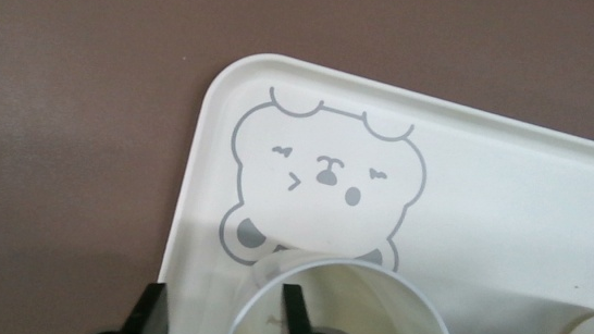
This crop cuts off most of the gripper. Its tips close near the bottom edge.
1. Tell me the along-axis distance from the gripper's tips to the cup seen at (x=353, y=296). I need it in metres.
About 0.036 metres.
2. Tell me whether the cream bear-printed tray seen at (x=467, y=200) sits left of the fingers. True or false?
False.
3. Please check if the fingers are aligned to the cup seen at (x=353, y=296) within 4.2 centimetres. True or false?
False.
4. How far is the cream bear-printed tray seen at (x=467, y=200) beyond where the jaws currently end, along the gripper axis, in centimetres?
About 6.2 centimetres.
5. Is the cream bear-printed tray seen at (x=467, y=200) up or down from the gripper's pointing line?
Up.
